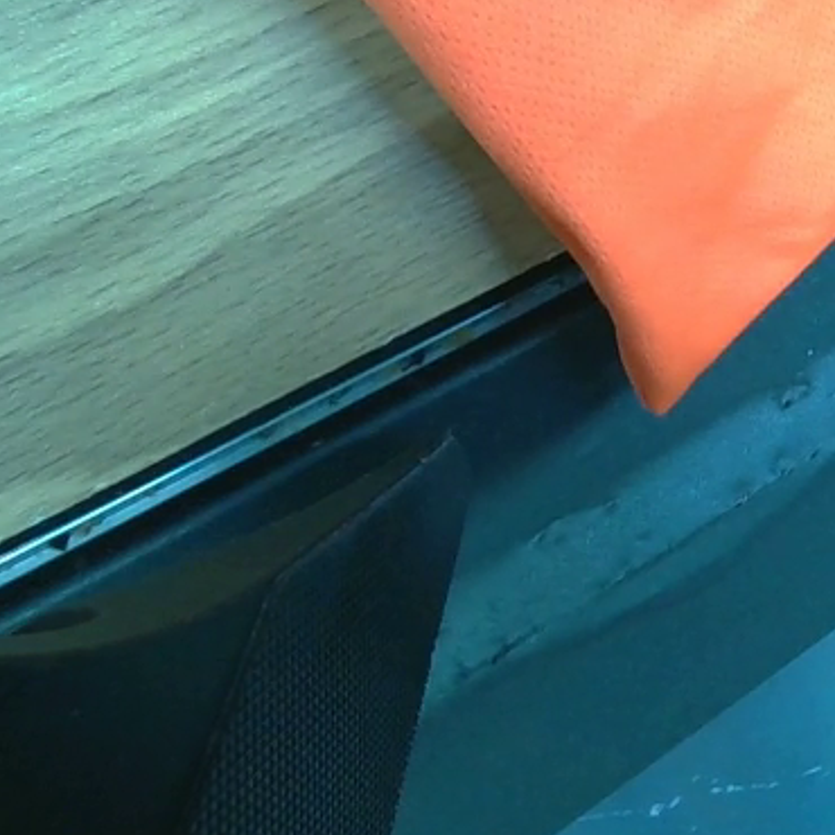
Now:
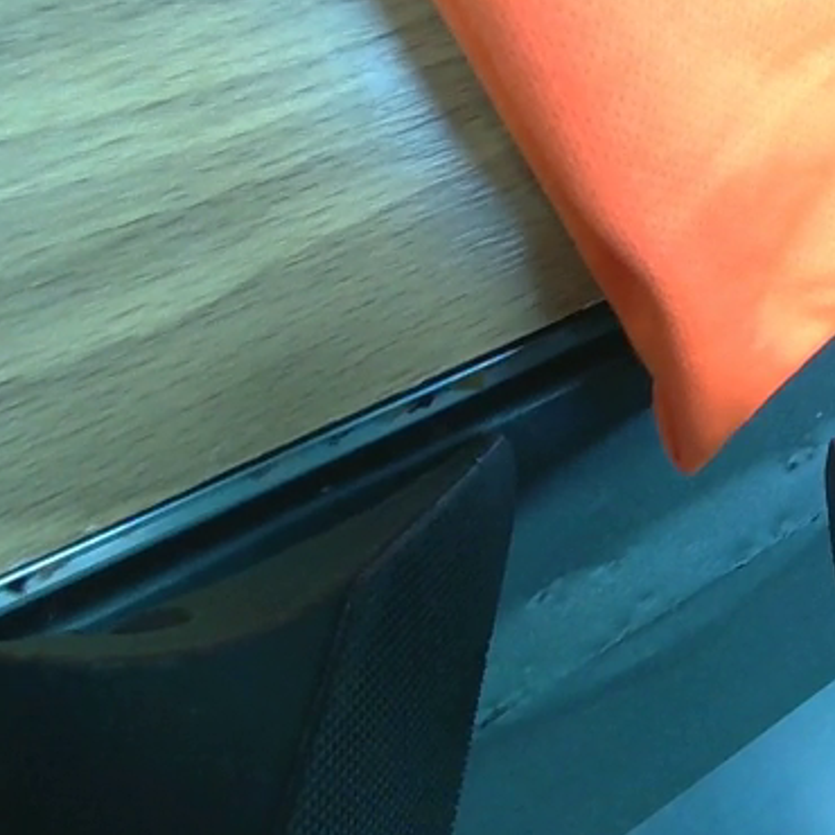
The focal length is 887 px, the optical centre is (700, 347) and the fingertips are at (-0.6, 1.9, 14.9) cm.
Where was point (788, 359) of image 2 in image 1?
[752, 298]
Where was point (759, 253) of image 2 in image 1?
[701, 195]
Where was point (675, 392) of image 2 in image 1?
[631, 337]
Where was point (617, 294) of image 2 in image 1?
[570, 245]
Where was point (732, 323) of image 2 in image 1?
[680, 267]
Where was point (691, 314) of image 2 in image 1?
[630, 260]
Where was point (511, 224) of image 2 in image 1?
[460, 184]
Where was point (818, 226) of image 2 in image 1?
[765, 164]
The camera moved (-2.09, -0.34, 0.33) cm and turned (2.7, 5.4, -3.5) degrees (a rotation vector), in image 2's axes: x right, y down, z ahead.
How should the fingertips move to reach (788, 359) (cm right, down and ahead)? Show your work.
Match in image 1: (752, 298)
Lens distortion: small
With the camera's turn undone = (752, 298) rotated by (-2.7, -5.4, 3.5) degrees = (670, 341)
Shift in x = 670 − 788 = -118 px
Pixels from centre = 670 − 700 = -30 px
Depth = (focal length × move right − pixels from centre × move ahead) / shift = (887 × (-2.09) − (-30) × 0.33) / (-118) = (-1853.83 − (-9.9)) / (-118) = -1843.93 / (-118) = 15.6 cm
Right of the camera = (x − centre x) × depth / focal length = (788 − 700) × 15.6 / 887 = 1.5 cm
Down from the camera = (y − centre y) × depth / focal length = (359 − 347) × 15.6 / 887 = 0.2 cm
Offset = (right, down, depth) − fingertips = (1.5, 0.2, 15.6) − (-0.6, 1.9, 14.9) = (2.1, -1.7, 0.7) cm
Between the fingers? no
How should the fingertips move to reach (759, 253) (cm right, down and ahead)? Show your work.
Match in image 1: (701, 195)
Lens distortion: small
With the camera's turn undone = (701, 195) rotated by (-2.7, -5.4, 3.5) degrees = (625, 235)
Shift in x = 625 − 759 = -134 px
Pixels from centre = 625 − 700 = -75 px
Depth = (focal length × move right − pixels from centre × move ahead) / shift = (887 × (-2.09) − (-75) × 0.33) / (-134) = (-1853.83 − (-24.75)) / (-134) = -1829.08 / (-134) = 13.6 cm
Right of the camera = (x − centre x) × depth / focal length = (759 − 700) × 13.6 / 887 = 0.9 cm
Down from the camera = (y − centre y) × depth / focal length = (253 − 347) × 13.6 / 887 = -1.4 cm
Offset = (right, down, depth) − fingertips = (0.9, -1.4, 13.6) − (-0.6, 1.9, 14.9) = (1.5, -3.3, -1.3) cm
Between the fingers? no
